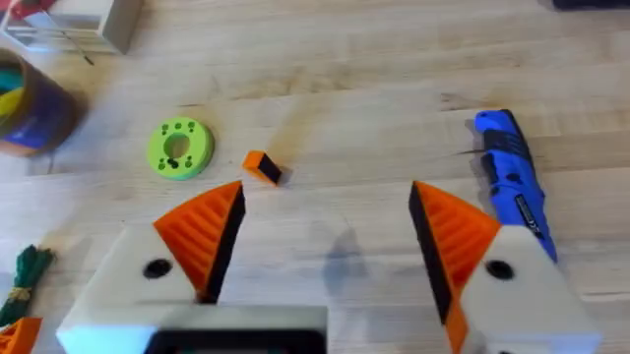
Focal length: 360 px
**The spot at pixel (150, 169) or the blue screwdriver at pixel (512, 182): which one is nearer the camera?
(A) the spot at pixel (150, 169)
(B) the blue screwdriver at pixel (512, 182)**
B

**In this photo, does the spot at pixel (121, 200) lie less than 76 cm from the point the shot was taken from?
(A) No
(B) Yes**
B

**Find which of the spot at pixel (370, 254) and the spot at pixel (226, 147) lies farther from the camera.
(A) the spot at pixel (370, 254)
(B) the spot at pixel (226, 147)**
B

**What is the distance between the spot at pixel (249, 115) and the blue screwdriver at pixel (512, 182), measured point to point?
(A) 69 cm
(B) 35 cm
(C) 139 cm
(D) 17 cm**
B

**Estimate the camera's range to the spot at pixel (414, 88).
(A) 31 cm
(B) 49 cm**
B

